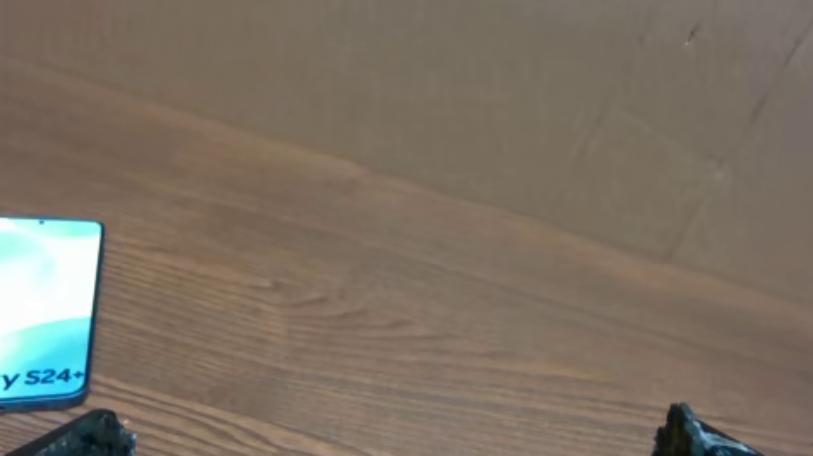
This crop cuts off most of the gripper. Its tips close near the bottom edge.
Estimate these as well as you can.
**which way to nudge the arm for the phone, left or right**
Left.

**Distance the end effector must still advance to come level with the phone? Answer in metres. Round it.**
Roughly 0.15 m.

